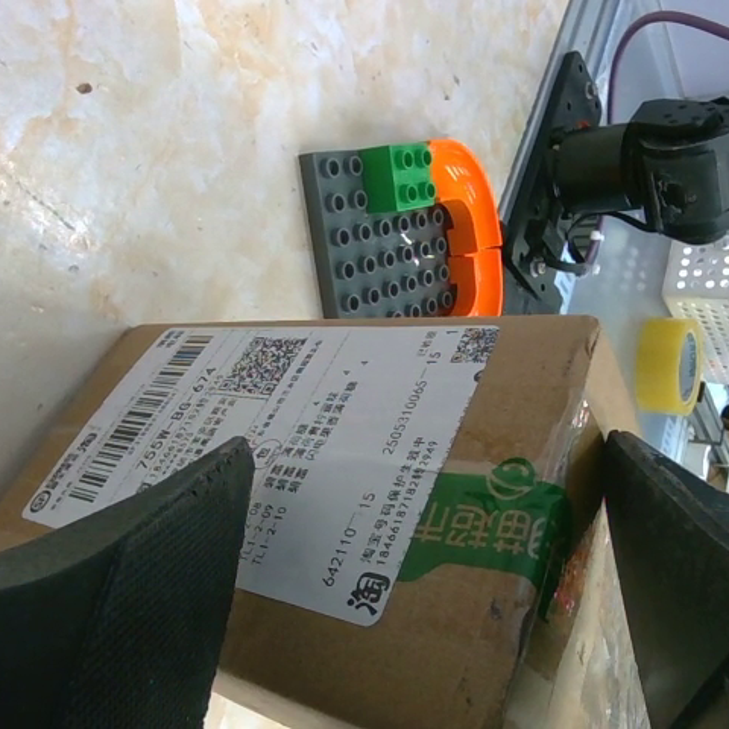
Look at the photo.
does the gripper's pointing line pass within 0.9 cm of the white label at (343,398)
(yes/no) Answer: No.
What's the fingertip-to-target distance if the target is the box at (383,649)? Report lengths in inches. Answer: My estimate: 1.8 in.
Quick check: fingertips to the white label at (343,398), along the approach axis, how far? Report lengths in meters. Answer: Approx. 0.015 m.
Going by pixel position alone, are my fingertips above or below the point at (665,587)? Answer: The fingertips appear above the point at (665,587) in the image.
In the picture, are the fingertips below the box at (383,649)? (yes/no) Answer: No.
